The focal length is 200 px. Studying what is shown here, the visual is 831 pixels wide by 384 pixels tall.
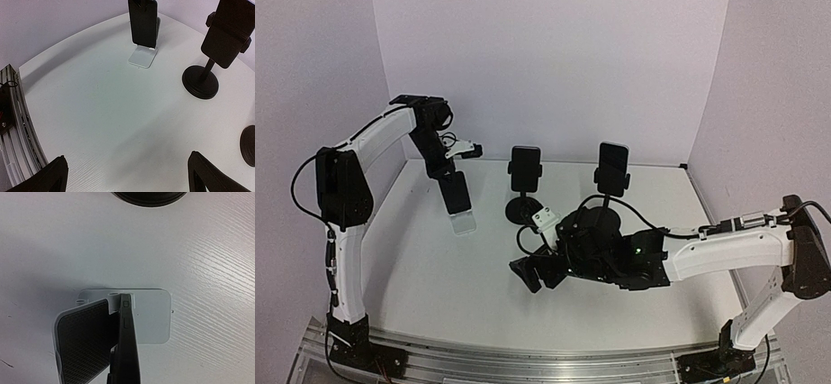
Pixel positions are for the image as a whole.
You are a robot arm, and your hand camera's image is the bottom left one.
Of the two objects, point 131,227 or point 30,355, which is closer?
point 131,227

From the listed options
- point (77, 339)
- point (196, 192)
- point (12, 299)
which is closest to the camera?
point (77, 339)

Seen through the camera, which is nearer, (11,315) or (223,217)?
(223,217)

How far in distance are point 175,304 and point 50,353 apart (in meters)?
0.180

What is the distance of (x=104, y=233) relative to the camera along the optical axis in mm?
233

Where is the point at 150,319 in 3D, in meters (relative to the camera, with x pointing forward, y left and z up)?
(0.232, -0.027, -0.036)

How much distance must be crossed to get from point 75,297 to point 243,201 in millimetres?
251

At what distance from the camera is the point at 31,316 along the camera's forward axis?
9.92 inches

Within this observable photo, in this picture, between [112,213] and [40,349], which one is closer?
[112,213]

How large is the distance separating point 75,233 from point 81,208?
3.1 cm

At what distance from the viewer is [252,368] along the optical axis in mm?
240

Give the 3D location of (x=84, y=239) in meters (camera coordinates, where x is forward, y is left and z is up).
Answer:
(0.236, 0.052, 0.059)

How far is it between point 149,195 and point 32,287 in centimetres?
18.6

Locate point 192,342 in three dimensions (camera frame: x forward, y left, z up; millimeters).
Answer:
(242, -84, -68)

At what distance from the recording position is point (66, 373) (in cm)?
11.8

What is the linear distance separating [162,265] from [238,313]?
4.69 inches

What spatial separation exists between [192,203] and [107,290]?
14.7cm

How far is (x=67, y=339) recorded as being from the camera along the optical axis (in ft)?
0.402

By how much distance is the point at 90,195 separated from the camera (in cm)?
22.9

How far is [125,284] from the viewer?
9.38 inches

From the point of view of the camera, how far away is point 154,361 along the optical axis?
9.76 inches

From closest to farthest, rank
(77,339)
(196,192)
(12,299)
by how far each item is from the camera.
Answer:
1. (77,339)
2. (196,192)
3. (12,299)

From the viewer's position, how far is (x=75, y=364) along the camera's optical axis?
126 millimetres
